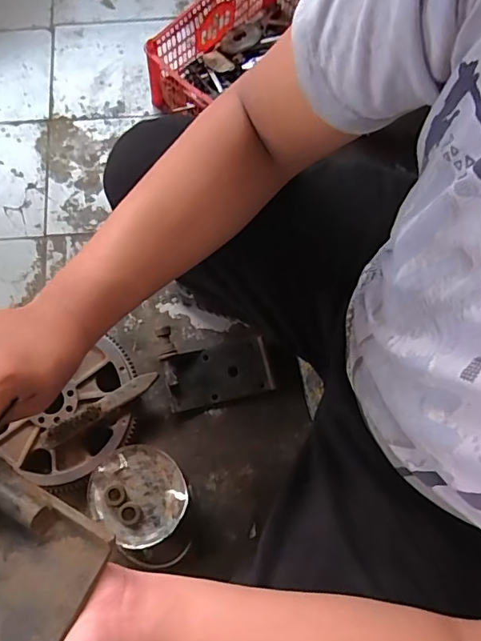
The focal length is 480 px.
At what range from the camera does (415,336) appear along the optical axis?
0.378 m

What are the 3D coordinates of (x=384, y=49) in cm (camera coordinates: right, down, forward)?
(7.8, -15.1, 30.1)

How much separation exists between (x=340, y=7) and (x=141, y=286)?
0.237 meters

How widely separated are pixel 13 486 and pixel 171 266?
225mm

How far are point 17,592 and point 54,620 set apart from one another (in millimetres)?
34

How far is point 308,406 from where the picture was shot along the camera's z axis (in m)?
0.887

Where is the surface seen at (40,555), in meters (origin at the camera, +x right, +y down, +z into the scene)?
(-0.139, 0.164, 0.299)

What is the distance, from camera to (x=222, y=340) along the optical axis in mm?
935

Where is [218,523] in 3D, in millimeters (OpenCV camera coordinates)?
(-44, 369, 815)

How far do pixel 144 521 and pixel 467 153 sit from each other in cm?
61.2

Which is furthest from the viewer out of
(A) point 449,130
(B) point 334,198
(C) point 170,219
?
(B) point 334,198

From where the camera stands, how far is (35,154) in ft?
3.394

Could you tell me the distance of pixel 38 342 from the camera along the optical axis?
345mm

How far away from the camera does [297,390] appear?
2.962 ft

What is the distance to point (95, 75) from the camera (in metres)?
1.095

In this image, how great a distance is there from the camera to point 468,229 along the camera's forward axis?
0.295 m

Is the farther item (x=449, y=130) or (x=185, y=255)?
(x=185, y=255)

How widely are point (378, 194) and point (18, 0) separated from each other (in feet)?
3.447

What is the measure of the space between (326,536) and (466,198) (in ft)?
1.086

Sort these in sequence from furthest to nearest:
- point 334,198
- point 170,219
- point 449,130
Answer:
point 334,198
point 170,219
point 449,130

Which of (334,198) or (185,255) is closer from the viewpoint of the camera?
(185,255)

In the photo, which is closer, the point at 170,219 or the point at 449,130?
the point at 449,130

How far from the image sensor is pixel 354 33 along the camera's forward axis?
316 millimetres
